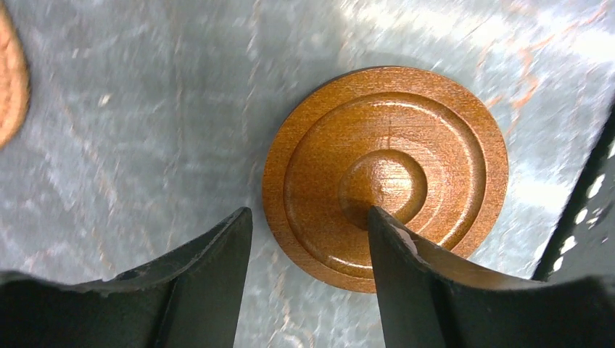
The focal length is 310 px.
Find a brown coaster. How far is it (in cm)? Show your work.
Position in the image: (389, 141)
Opposite edges: (267, 217), (499, 131)
Size in the image = sqrt((499 - 267)^2 + (217 - 131)^2) = 247 px
Actual size: about 11.1 cm
Distance from the camera = focal length * actual size / size in the image = 310 * 11.1 / 247 = 13.9 cm
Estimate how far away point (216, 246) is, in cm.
9.7
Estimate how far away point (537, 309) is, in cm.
4.2
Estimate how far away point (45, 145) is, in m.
0.144
